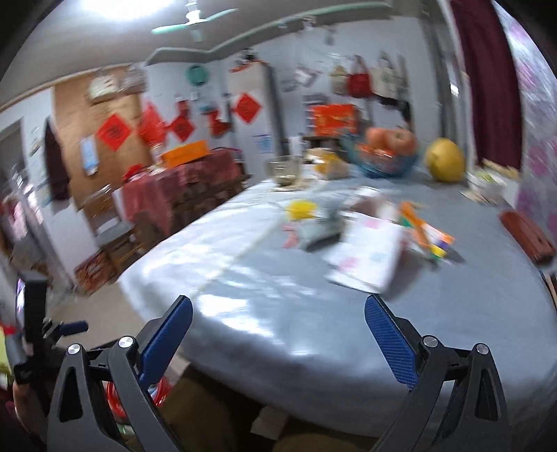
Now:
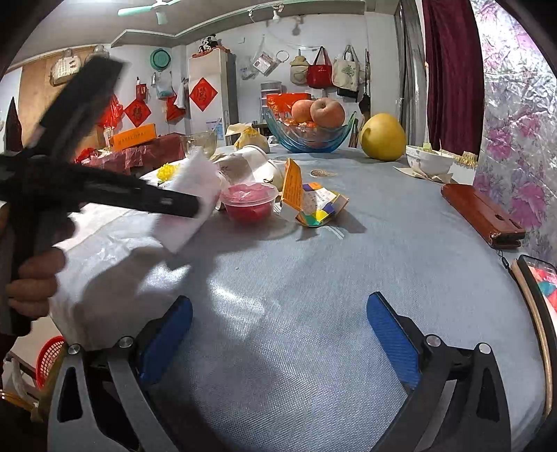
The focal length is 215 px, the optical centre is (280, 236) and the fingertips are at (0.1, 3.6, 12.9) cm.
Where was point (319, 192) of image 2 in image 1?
[424, 228]
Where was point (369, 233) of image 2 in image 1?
[468, 263]
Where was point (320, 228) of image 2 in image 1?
[438, 261]
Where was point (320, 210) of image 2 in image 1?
[433, 245]
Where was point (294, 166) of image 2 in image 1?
[408, 207]
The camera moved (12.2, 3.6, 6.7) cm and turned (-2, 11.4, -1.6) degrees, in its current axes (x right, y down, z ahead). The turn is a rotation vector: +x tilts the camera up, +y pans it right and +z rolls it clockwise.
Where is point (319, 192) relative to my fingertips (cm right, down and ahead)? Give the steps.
Same point in image 1: (424, 228)
Lens distortion: too large to triangulate
Estimated depth ≈ 23.4 cm
Right of the camera = (x - centre x) * depth / focal length = (319 - 280) * 23.4 / 215 = 4.2 cm
Down from the camera = (y - centre y) * depth / focal length = (192 - 236) * 23.4 / 215 = -4.8 cm
Offset = (right, down, depth) - fingertips = (4.2, -4.8, 23.4) - (0.1, 3.6, 12.9) = (4.1, -8.4, 10.5) cm
Between the fingers? no
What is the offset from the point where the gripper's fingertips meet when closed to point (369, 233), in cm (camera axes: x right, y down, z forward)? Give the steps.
Same point in image 1: (468, 263)
Lens distortion: too large to triangulate
Estimated depth ≈ 18.1 cm
Right of the camera ≈ 8.0 cm
Down from the camera ≈ -0.3 cm
Offset = (right, down, depth) - fingertips = (8.0, -0.3, 18.1) - (0.1, 3.6, 12.9) = (7.9, -3.9, 5.2) cm
Between the fingers? no
